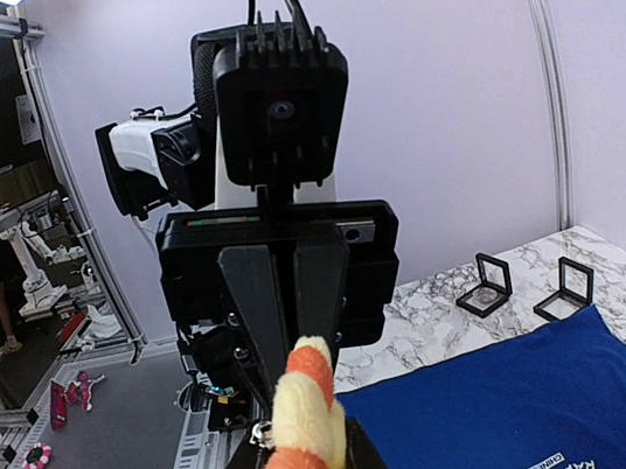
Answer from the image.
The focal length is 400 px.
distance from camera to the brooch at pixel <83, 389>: 27.5 inches
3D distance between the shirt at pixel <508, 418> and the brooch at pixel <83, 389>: 30.7 inches
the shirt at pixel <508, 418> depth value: 16.4 inches
